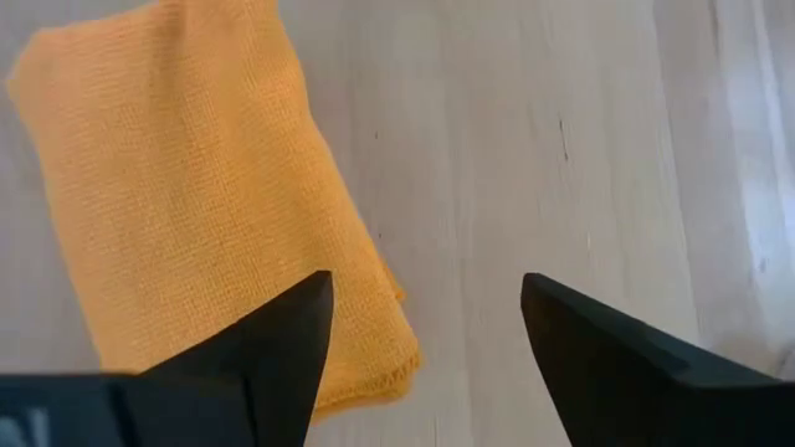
[request] What is the two-direction offset between the gripper axis and the orange cloth near (203, 209)? Measure in cm. Roughly is fine.
[reply] Left by 8 cm / up by 1 cm.
[request] How far is it, along the gripper's heading, from the fingertips to the orange cloth near (203, 209)? Measure in cm. Roughly is fine.
[reply] 4 cm.
